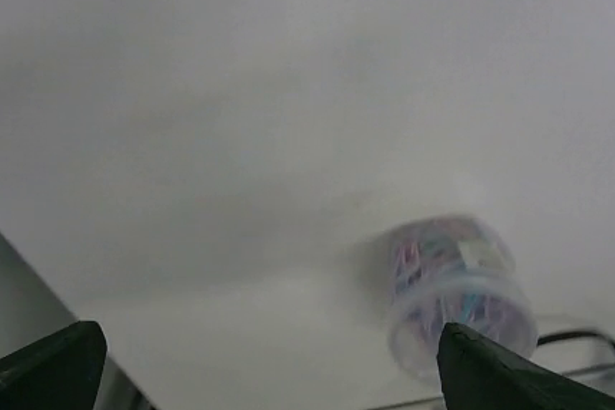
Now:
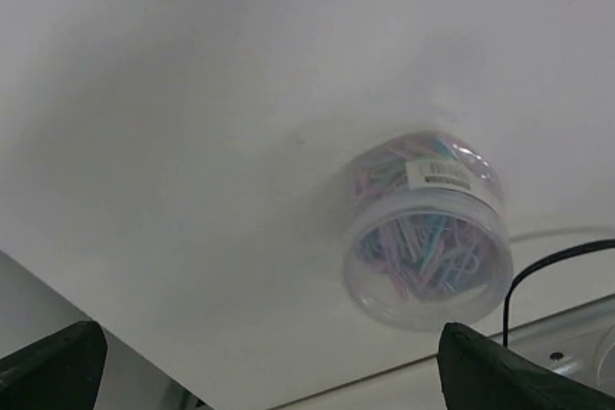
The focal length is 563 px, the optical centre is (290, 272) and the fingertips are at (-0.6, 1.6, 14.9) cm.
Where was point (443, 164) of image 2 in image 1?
[488, 249]
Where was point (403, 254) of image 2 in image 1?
[437, 318]
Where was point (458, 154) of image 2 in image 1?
[492, 239]
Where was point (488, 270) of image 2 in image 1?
[507, 340]
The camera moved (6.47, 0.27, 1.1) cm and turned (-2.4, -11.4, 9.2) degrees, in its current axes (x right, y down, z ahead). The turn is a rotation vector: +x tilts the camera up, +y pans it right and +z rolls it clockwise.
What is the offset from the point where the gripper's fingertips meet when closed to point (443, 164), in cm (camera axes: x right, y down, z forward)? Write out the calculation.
Same point in image 1: (488, 249)
Lens distortion: small
With the camera's turn undone = (488, 249) rotated by (2.4, 11.4, -9.2) degrees = (617, 178)
Disparity in x = 617 - 443 = 174 px
Pixels from centre = 617 - 290 = 327 px
Depth = (focal length * move right - pixels from centre * move ahead) / disparity = (563 * 6.47 - 327 * 1.1) / 174 = (3642.61 - 359.7) / 174 = 3282.91 / 174 = 18.9 cm
Right of the camera = (x - centre x) * depth / focal length = (443 - 290) * 18.9 / 563 = 5.1 cm
Down from the camera = (y - centre y) * depth / focal length = (164 - 272) * 18.9 / 563 = -3.6 cm
Offset = (right, down, depth) - fingertips = (5.1, -3.6, 18.9) - (-0.6, 1.6, 14.9) = (5.7, -5.2, 4.0) cm
If I closed now, would that point be between the fingertips? no
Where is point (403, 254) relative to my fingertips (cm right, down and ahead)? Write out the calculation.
Same point in image 1: (437, 318)
Lens distortion: small
With the camera's turn undone = (437, 318) rotated by (2.4, 11.4, -9.2) degrees = (568, 262)
Disparity in x = 568 - 403 = 165 px
Pixels from centre = 568 - 290 = 278 px
Depth = (focal length * move right - pixels from centre * move ahead) / disparity = (563 * 6.47 - 278 * 1.1) / 165 = (3642.61 - 305.8) / 165 = 3336.81 / 165 = 20.2 cm
Right of the camera = (x - centre x) * depth / focal length = (403 - 290) * 20.2 / 563 = 4.1 cm
Down from the camera = (y - centre y) * depth / focal length = (254 - 272) * 20.2 / 563 = -0.6 cm
Offset = (right, down, depth) - fingertips = (4.1, -0.6, 20.2) - (-0.6, 1.6, 14.9) = (4.7, -2.2, 5.3) cm
If I closed now, would that point be between the fingertips? no
